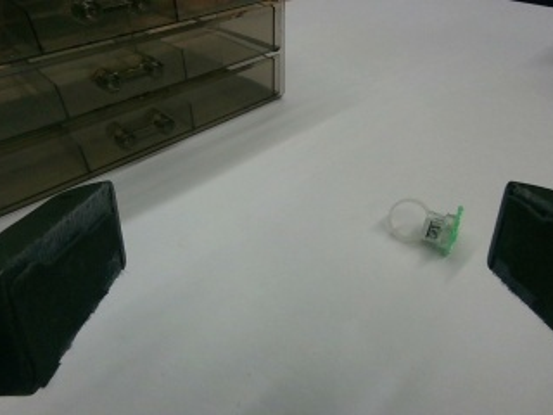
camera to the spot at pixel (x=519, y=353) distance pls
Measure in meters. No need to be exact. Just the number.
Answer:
0.14
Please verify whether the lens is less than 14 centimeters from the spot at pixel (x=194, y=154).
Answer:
no
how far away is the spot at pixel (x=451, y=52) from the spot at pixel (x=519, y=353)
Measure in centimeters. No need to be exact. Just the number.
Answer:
32
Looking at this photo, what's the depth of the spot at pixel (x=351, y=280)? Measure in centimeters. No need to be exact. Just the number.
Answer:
16
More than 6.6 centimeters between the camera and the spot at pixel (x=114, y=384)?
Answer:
yes
